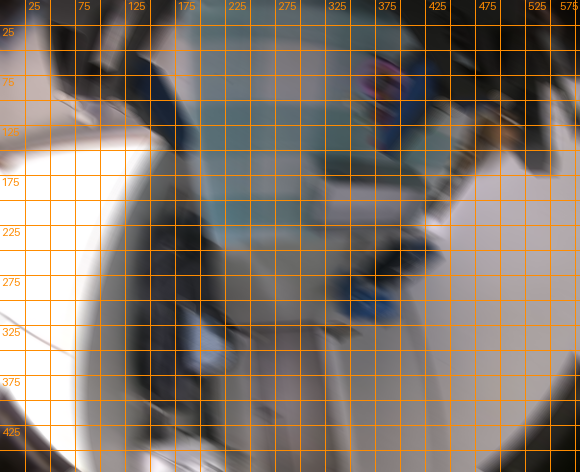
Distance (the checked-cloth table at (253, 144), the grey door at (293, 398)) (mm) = 2471
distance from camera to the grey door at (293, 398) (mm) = 1783
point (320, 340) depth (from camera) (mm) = 2283
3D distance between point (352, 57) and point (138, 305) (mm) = 571
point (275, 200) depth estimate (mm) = 346
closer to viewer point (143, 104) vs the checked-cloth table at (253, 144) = point (143, 104)
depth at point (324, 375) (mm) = 2015
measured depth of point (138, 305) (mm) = 384
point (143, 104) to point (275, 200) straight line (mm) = 287
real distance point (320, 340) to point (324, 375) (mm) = 425
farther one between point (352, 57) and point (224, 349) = point (224, 349)
